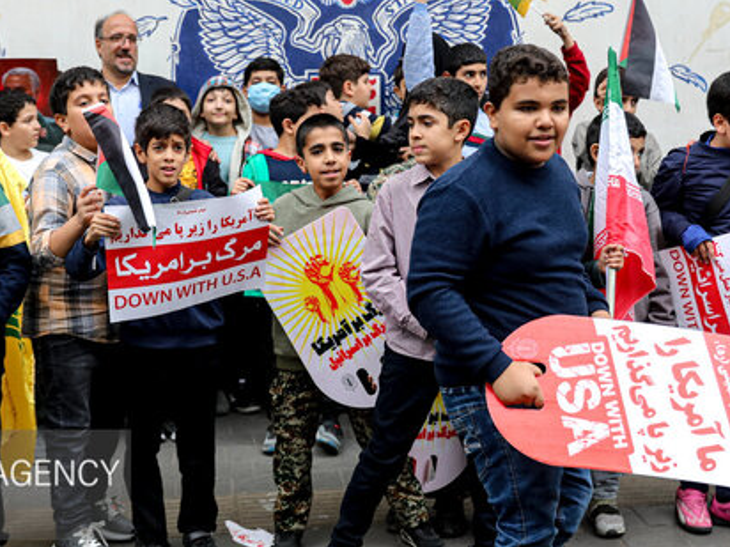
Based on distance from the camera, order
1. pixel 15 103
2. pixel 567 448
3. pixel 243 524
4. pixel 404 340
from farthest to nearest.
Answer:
1. pixel 15 103
2. pixel 243 524
3. pixel 404 340
4. pixel 567 448

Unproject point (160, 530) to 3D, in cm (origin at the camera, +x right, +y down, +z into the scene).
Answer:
(-83, 104, 436)

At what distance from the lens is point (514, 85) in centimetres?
315

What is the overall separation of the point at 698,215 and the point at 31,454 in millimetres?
3242

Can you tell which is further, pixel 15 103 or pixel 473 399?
pixel 15 103

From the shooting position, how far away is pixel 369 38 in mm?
7655

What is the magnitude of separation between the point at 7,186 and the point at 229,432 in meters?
1.92

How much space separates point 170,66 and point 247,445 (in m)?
2.88

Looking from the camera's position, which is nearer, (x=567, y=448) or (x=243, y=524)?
(x=567, y=448)

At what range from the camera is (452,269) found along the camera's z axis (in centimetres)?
307

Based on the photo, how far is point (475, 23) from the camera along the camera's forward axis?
7.78 meters

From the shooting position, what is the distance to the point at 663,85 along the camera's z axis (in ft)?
16.6

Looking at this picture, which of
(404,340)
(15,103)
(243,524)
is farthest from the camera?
(15,103)

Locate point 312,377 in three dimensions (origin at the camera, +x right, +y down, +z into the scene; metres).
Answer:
(-0.21, 0.43, 4.44)

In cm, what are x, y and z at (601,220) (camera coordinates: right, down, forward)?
(93, -21, 431)

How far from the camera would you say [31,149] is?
5917 millimetres

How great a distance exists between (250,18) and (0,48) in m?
1.71

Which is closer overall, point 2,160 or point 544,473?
point 544,473

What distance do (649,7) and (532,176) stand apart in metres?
5.16

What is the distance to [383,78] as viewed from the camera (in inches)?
303

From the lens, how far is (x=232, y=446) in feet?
19.5

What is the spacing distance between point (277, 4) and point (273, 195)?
9.32 feet

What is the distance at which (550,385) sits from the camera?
3.02m
